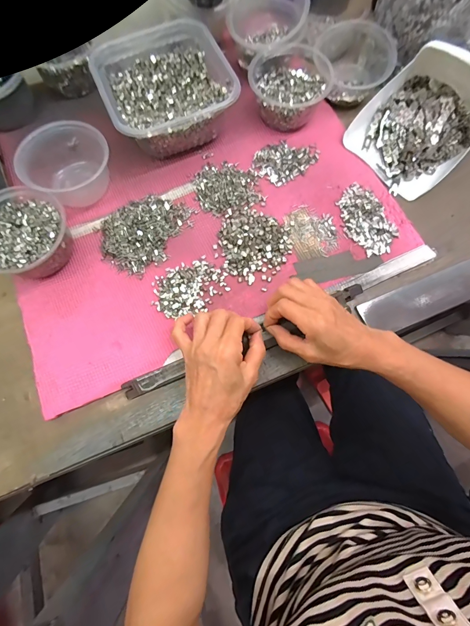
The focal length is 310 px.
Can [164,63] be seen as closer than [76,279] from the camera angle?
No

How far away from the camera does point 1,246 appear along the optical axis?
36.8cm

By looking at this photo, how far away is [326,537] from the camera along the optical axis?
38.9 cm

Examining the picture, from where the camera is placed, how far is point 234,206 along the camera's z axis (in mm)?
438

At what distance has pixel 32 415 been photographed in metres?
0.38

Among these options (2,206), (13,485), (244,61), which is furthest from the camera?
(244,61)

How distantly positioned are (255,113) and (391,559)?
581 millimetres

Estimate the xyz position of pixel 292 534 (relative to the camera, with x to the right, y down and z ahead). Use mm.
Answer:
(75, 289, 409)

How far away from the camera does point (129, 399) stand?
1.231 ft

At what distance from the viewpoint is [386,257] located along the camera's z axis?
415 mm

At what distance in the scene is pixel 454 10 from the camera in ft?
1.32

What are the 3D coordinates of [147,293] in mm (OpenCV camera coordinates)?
(-114, -26, 405)

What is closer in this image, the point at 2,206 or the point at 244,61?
the point at 2,206

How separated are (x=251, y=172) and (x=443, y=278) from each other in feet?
0.99

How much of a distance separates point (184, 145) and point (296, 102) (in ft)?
0.55

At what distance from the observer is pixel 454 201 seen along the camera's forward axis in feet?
1.49

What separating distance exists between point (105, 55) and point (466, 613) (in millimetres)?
706

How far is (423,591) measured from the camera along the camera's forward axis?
242mm

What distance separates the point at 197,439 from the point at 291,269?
0.781ft

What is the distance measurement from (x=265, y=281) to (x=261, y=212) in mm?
102

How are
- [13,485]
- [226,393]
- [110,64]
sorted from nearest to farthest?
[226,393] → [13,485] → [110,64]

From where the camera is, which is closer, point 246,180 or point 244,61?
point 246,180

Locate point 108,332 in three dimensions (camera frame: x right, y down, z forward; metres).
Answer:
(-0.159, 0.024, 0.392)
